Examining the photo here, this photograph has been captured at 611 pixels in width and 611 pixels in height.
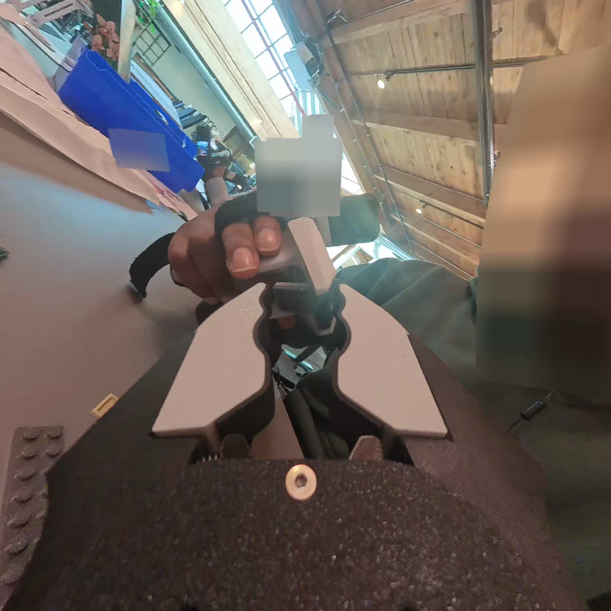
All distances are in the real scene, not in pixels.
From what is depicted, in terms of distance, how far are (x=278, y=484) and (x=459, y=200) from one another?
477.0 centimetres

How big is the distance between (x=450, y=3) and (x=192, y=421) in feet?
11.372

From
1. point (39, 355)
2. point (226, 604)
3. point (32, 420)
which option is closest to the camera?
point (226, 604)

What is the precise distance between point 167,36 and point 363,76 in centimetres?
355.6

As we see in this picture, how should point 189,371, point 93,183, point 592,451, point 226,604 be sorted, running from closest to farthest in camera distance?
point 226,604, point 189,371, point 592,451, point 93,183

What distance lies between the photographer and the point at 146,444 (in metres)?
0.058

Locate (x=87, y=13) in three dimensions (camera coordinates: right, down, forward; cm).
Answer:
(-56.8, -75.9, 66.7)

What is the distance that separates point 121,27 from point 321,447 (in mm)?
1120

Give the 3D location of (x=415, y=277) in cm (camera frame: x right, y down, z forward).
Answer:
(16.3, -4.2, 37.9)

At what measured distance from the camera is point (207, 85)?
16.283 ft

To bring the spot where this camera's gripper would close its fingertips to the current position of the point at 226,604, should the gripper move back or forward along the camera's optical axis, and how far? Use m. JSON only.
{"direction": "back", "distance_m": 0.108}

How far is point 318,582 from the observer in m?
0.038

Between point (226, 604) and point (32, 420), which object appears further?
point (32, 420)

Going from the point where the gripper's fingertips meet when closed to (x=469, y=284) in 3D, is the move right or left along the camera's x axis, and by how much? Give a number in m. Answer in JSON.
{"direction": "right", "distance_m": 0.223}

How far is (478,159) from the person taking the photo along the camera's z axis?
10.616 ft

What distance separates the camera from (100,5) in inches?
25.52

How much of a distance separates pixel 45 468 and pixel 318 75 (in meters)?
5.052

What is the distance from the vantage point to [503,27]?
2.130 meters

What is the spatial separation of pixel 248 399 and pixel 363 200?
21.6cm

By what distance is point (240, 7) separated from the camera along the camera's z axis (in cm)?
452.0

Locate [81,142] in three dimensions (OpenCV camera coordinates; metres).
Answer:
(-0.274, -0.199, 0.313)

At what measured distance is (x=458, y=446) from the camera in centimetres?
5.9

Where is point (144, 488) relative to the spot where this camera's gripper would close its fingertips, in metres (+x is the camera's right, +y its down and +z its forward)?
(-0.031, 0.046, -0.093)

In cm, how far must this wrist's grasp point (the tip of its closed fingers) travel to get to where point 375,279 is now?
28.2

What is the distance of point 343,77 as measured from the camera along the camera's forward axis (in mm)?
4045

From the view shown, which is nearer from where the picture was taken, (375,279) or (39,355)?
(39,355)
